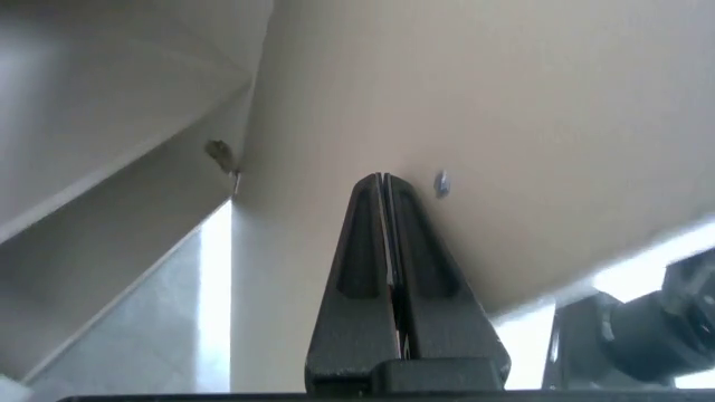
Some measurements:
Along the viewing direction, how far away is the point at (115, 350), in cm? 56.7 cm
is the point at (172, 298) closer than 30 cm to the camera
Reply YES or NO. NO
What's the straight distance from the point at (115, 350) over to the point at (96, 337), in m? 0.035 m
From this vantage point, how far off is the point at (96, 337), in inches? 22.3 in
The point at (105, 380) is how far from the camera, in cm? 54.4 cm
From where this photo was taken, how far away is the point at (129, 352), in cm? 57.4 cm
